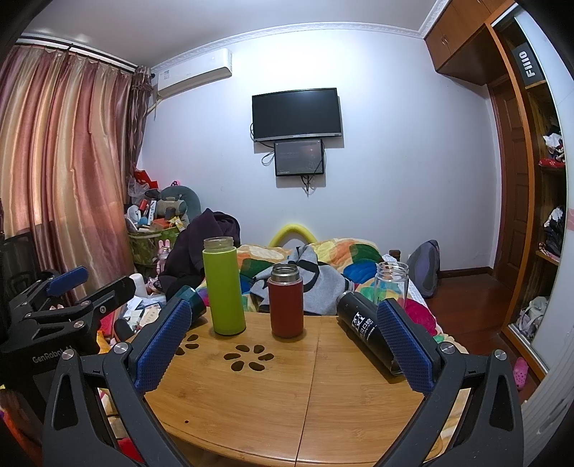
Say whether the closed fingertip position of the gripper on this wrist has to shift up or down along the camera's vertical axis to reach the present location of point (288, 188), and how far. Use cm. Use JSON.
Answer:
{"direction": "up", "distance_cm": 47.0}

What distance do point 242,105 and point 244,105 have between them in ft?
0.070

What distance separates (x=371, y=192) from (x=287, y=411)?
1.817 metres

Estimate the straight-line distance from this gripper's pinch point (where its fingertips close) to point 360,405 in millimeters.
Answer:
213

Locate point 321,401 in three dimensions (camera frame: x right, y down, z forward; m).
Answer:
(0.051, 0.207, 0.225)

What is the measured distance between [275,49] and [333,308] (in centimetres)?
224.9

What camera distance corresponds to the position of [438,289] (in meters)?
1.634

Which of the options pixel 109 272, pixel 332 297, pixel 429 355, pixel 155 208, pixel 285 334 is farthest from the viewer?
pixel 155 208

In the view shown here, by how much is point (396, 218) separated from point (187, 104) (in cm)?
232.7

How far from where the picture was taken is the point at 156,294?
1019 mm

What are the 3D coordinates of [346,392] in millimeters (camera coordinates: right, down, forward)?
(86, 204, 235)

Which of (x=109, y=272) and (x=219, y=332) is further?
(x=109, y=272)

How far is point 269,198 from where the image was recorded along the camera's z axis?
1.934 metres

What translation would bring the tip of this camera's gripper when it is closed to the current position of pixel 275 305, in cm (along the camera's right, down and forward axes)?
(-1.2, 8.1, 24.8)

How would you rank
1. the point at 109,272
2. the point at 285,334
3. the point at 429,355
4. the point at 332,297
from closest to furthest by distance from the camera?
the point at 429,355 → the point at 285,334 → the point at 332,297 → the point at 109,272

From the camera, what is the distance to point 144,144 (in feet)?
6.647

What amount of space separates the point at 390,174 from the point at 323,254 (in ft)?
3.647

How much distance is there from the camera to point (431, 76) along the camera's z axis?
4.379ft

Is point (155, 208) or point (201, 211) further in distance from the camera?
point (201, 211)

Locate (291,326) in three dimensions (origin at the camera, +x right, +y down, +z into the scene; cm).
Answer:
(1.8, 15.7, 37.5)

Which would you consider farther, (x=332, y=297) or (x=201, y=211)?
(x=201, y=211)

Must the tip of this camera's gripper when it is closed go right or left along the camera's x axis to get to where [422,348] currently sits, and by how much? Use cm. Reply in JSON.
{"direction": "right", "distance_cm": 5.7}

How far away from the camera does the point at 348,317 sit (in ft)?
1.206

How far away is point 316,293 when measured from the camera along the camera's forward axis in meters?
0.628

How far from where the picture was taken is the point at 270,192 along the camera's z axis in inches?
75.66

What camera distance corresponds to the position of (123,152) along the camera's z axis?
5.649ft

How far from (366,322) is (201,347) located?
0.940ft
